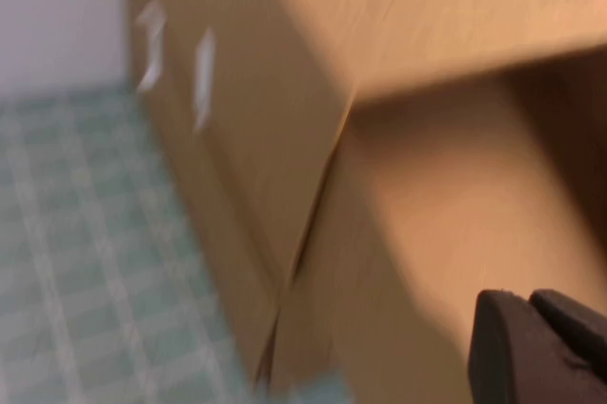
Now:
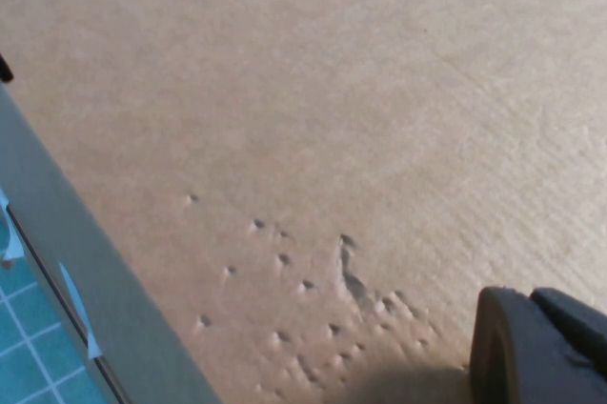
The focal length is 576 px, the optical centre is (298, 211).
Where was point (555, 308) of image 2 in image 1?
on the gripper
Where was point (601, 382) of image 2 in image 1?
on the gripper
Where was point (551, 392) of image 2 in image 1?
on the gripper
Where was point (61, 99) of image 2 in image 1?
out of view
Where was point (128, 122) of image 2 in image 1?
out of view
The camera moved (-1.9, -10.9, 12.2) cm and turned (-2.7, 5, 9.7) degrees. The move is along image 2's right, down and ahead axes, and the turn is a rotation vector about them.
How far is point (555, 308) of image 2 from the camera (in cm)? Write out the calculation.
In image 1: it moves with the camera, so can't triangulate
Depth ≈ 10.5 cm
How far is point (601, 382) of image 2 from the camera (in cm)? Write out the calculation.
In image 1: it moves with the camera, so can't triangulate
Depth ≈ 8.3 cm
